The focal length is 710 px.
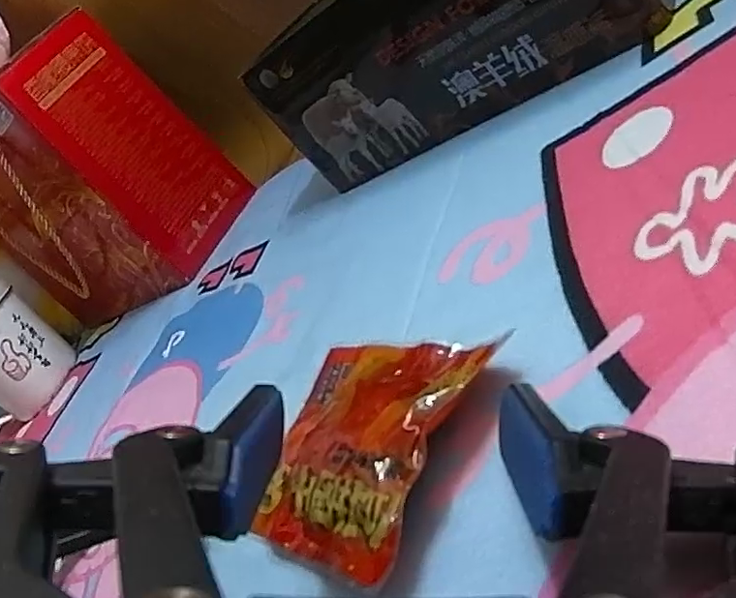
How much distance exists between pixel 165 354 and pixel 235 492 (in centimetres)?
32.1

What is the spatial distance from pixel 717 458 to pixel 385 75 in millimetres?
246

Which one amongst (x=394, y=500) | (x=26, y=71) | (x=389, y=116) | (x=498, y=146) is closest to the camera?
(x=394, y=500)

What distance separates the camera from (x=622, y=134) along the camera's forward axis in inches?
8.74

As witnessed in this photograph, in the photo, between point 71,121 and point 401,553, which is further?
point 71,121

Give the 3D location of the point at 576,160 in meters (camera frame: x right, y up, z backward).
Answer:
(0.070, 0.046, -0.232)

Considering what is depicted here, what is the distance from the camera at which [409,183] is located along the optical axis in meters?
0.328

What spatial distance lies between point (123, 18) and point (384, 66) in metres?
0.293

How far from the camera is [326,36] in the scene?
317 mm

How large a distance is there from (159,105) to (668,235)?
420mm

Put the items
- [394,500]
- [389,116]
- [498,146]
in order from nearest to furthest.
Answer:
[394,500]
[498,146]
[389,116]

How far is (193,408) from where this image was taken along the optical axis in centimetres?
32.4

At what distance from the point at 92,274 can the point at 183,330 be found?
0.174m

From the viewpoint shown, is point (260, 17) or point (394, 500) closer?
point (394, 500)

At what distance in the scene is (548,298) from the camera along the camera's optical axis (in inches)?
7.62

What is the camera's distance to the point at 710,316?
14.4 cm

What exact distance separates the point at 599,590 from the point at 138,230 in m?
0.455

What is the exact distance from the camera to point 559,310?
186 millimetres

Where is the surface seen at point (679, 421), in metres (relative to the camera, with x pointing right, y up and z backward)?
(0.061, -0.025, -0.133)

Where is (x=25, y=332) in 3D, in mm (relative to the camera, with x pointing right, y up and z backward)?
(-285, -32, -555)

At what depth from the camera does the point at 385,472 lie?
6.61 inches

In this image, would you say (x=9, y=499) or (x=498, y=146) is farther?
(x=498, y=146)

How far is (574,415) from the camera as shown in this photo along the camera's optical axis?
6.19 inches
